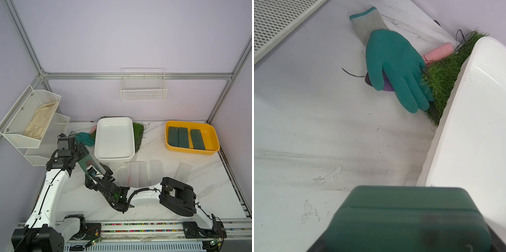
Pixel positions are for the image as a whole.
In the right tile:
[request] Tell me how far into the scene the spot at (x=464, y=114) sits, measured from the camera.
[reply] approximately 332 mm
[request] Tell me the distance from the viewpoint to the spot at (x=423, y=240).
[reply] approximately 62 mm
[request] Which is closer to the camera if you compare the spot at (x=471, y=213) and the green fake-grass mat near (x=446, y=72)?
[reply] the spot at (x=471, y=213)
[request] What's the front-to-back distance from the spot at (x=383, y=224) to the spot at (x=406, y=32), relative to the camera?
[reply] approximately 322 mm
